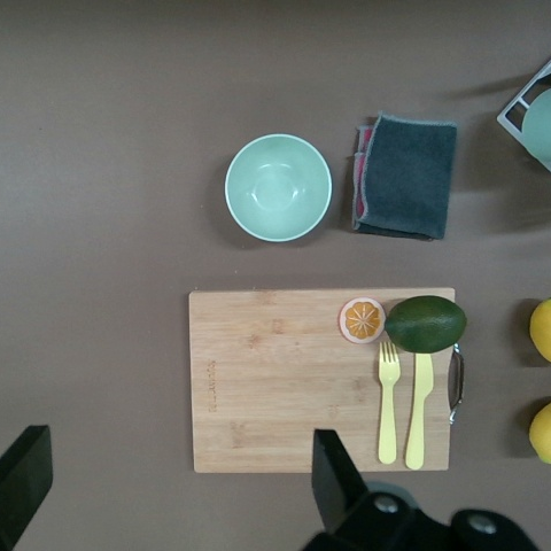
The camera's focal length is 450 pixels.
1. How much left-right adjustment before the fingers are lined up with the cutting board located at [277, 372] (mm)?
Right: 93 millimeters.
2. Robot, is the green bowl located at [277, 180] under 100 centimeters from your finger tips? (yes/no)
Yes.
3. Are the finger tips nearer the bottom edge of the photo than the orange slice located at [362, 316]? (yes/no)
Yes.
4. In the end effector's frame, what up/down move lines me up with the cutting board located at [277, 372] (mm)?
Down: 106 millimeters.
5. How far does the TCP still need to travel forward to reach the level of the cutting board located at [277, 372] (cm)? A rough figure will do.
~39 centimeters.
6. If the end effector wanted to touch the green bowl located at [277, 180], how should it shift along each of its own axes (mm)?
Right: 89 millimeters, up: 133 millimeters, forward: 391 millimeters.
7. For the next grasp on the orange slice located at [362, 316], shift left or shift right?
Right.
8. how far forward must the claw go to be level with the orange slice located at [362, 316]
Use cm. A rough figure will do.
~38 centimeters.
